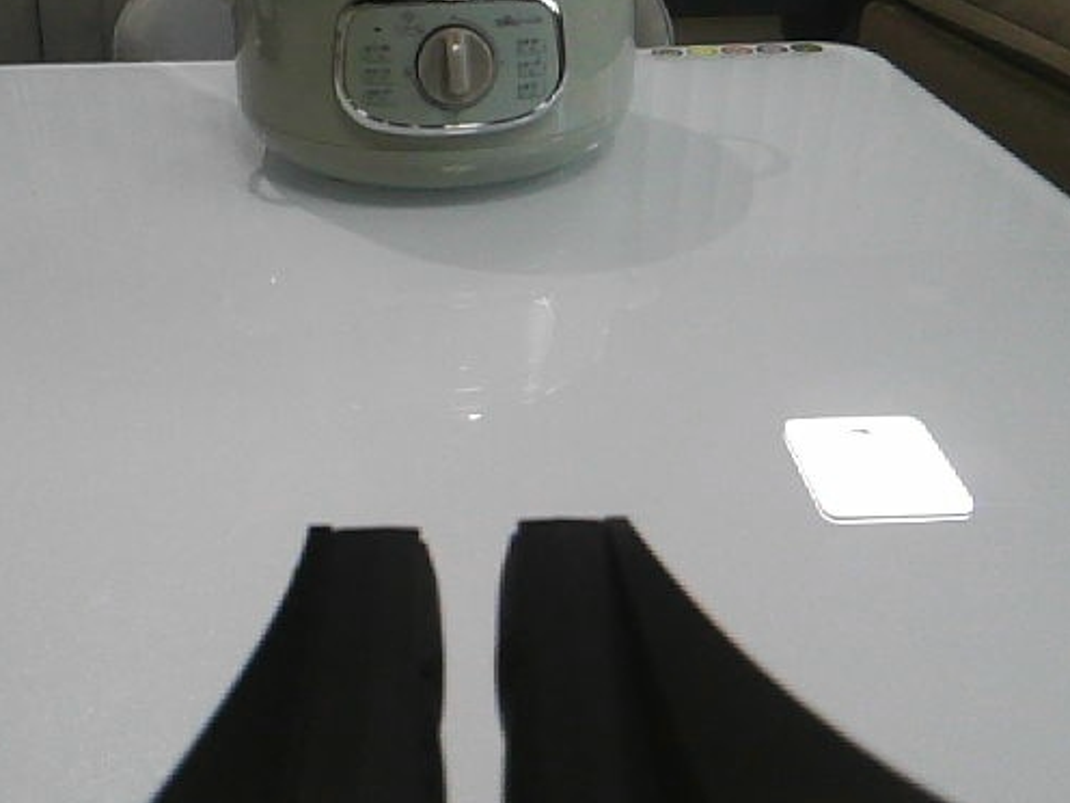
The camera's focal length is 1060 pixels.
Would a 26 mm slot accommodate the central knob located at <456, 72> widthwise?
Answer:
no
